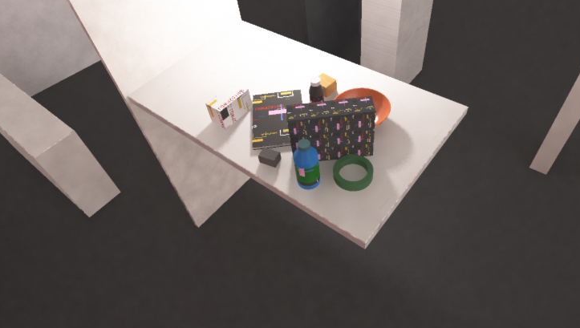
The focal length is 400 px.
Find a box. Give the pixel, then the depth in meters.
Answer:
(229, 105), 1.179 meters

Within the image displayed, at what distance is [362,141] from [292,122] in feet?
0.65

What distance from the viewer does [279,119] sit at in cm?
120.2

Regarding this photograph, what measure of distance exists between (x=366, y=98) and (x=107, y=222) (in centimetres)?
166.9

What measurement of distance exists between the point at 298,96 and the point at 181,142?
645 mm

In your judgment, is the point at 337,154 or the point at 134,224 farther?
the point at 134,224

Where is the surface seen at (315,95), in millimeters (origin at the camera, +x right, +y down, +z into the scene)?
(74, -196, 1148)

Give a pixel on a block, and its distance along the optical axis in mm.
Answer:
[269,157], 1084 mm

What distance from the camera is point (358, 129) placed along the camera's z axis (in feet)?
3.29

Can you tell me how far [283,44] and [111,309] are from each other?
1374mm

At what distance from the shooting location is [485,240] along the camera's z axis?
1805 mm

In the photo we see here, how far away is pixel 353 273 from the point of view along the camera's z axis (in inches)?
70.18

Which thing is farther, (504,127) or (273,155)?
(504,127)

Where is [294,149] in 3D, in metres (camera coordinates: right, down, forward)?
(0.011, -0.039, 1.053)

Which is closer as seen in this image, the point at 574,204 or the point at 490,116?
the point at 574,204

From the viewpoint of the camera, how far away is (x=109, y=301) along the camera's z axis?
183.7 centimetres

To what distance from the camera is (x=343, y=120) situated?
0.98 metres

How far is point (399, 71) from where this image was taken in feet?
7.60

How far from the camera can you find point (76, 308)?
183.6 centimetres
